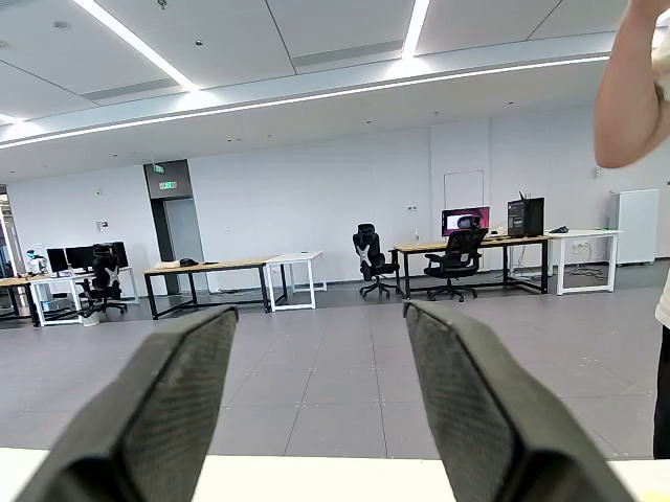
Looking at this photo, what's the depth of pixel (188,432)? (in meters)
~0.070 m
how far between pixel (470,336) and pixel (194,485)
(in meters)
~0.071 m
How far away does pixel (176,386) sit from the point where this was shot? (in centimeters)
~6.6 cm
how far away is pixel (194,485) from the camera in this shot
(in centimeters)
~7.3 cm
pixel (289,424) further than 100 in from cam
No
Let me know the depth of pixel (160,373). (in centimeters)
~6.3 cm
